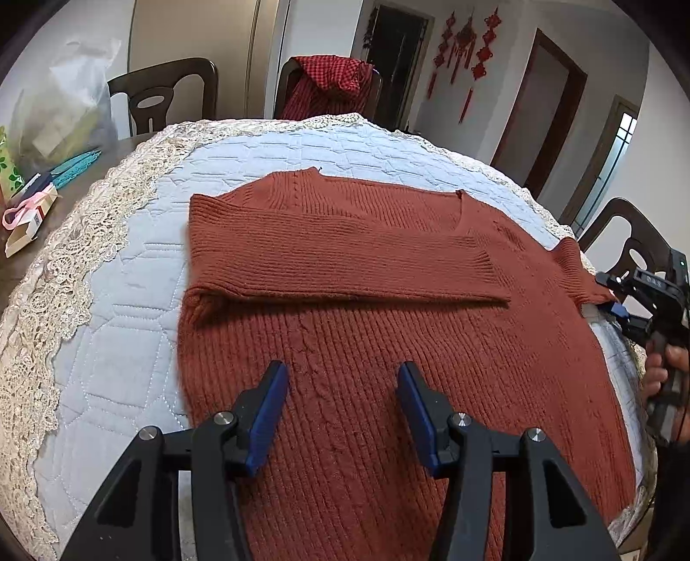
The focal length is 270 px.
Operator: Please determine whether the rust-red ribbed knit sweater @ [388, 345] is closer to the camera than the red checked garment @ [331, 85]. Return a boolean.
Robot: true
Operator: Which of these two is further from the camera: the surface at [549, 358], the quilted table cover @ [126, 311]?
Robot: surface at [549, 358]
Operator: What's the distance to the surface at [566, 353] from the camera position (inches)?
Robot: 6.2
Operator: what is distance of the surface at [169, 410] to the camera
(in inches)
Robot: 3.7
